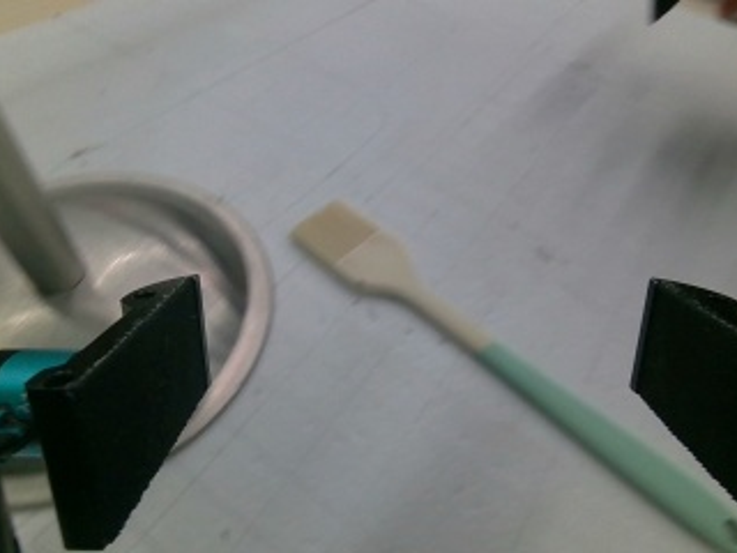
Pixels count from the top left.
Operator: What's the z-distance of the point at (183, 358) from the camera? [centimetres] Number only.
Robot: 8.8
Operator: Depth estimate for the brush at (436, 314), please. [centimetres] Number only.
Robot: 20.4
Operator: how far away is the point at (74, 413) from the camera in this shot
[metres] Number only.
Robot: 0.062
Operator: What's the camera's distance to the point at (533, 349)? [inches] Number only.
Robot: 8.0
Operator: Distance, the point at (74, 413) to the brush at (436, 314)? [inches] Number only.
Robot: 6.2
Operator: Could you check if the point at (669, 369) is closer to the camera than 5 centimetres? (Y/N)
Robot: N
